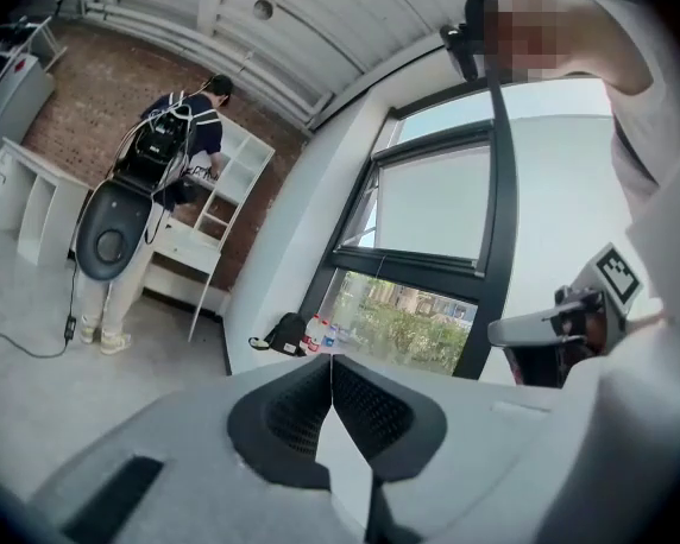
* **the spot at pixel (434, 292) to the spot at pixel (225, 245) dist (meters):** 1.95
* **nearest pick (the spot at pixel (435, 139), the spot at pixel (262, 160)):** spot at pixel (435, 139)
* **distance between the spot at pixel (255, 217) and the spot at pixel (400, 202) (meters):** 1.55
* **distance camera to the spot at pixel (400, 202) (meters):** 1.10
